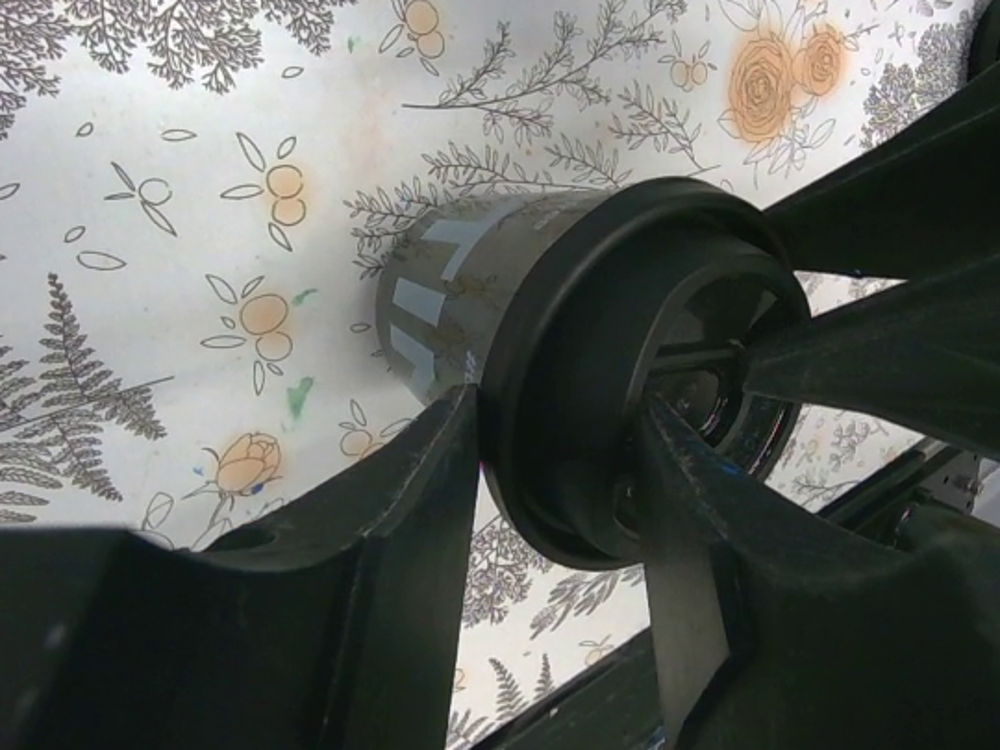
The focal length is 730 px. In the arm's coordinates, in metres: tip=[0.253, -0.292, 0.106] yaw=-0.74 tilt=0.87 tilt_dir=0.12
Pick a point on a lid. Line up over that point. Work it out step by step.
Lid: at (612, 334)
Going straight down, the gripper lands at: (411, 337)
Offset right in the image ≈ 0.001 m
Offset up in the image ≈ 0.020 m
Image right, in the arm's axes = (cos(yaw), sin(yaw)) = (cos(-0.74), sin(-0.74)) = (0.738, -0.674)
Image up, in the arm's axes = (-sin(yaw), cos(yaw)) = (0.674, 0.738)
Move = offset right × image right + offset up × image up = 0.001 × (0.738, -0.674) + 0.020 × (0.674, 0.738) = (0.014, 0.014) m
Goal = tip + move = (0.253, -0.292) + (0.014, 0.014) = (0.267, -0.278) m
Distance to move = √(0.014² + 0.014²) = 0.01980 m
Lined up before moving (within 0.02 m)? 0.01980 < 0.02, so yes
